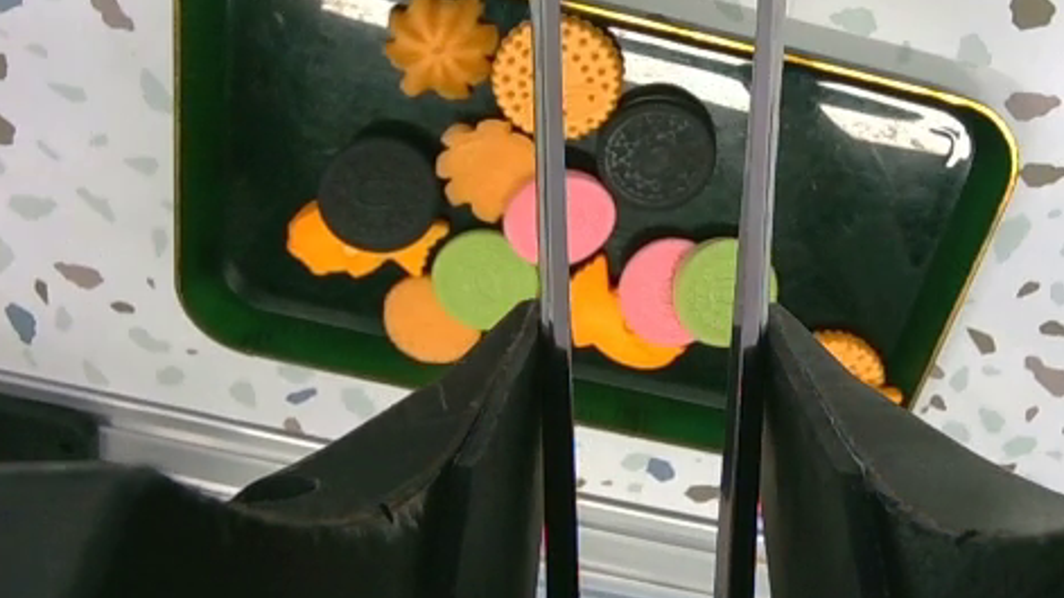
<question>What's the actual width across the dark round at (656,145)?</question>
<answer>approx. 4.4 centimetres</answer>
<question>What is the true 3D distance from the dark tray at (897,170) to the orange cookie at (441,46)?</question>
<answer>approx. 18.3 centimetres</answer>
